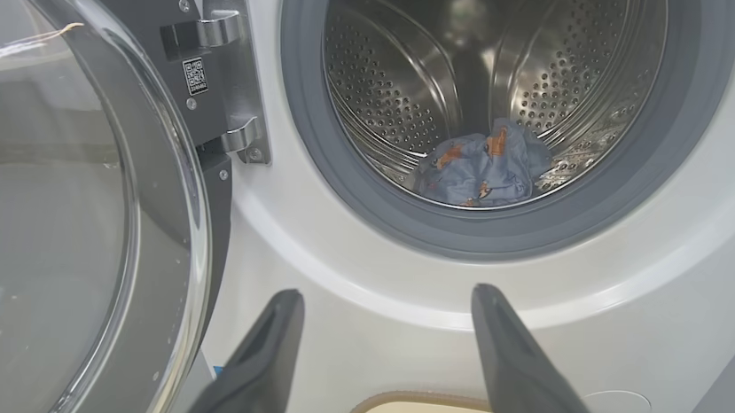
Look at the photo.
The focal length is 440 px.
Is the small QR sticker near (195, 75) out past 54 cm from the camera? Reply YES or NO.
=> NO
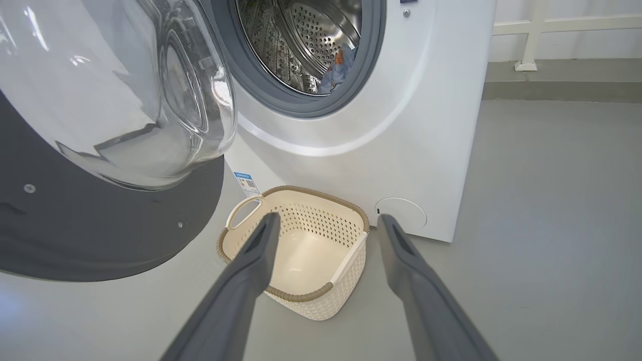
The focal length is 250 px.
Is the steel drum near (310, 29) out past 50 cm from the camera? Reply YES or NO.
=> YES
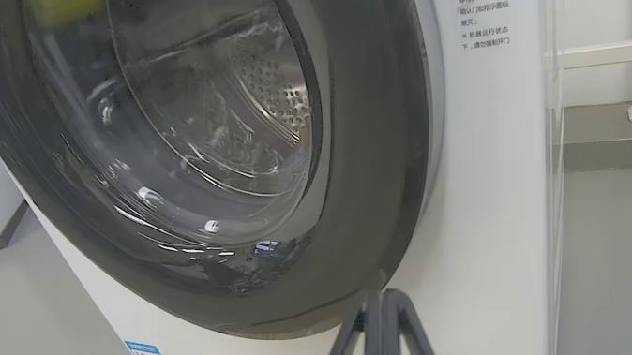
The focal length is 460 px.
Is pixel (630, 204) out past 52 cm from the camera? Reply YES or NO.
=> YES
